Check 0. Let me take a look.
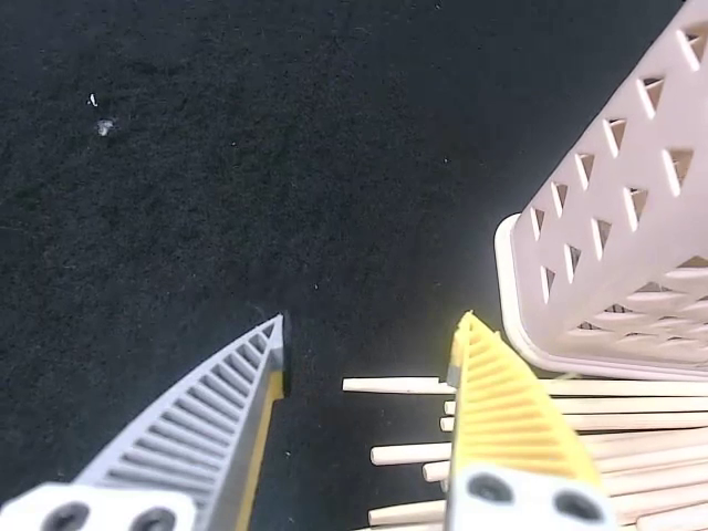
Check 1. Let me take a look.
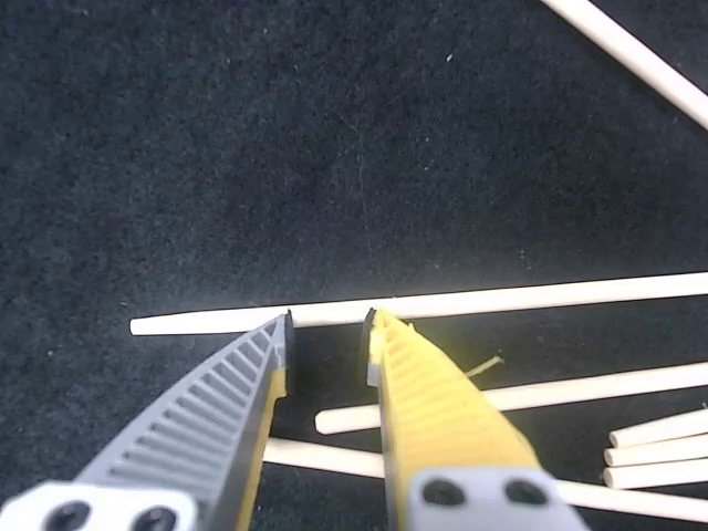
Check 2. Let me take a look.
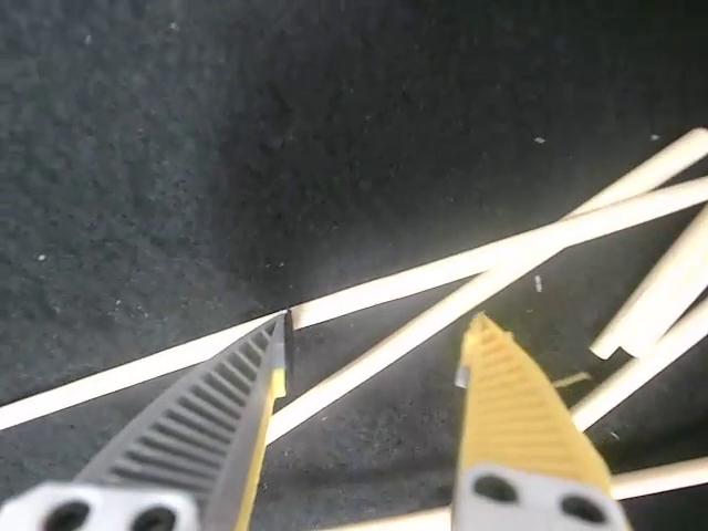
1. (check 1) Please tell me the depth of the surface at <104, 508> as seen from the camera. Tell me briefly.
It's 66 millimeters away.
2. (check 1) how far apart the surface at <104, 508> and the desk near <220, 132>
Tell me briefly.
The distance is about 91 millimeters.
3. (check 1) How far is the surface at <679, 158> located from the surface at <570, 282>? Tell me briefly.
I'd say 44 millimeters.
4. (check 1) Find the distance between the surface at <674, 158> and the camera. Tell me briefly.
The surface at <674, 158> sits about 135 millimeters away.
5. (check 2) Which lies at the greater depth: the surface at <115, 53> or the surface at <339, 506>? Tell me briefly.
Looks like the surface at <339, 506>.
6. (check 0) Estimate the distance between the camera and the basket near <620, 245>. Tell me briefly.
The camera is 138 millimeters from the basket near <620, 245>.
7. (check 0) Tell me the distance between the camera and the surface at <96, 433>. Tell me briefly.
I'd estimate 164 millimeters.
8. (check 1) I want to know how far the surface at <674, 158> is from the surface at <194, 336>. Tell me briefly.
136 millimeters
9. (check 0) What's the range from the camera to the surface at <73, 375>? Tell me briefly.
The surface at <73, 375> sits about 172 millimeters away.
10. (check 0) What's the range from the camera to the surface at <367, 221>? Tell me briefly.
Roughly 221 millimeters.
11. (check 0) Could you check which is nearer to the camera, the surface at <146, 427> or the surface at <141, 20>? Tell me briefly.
The surface at <146, 427> is nearer the lens.
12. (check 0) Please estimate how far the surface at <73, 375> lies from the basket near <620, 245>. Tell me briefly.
I get 176 millimeters.
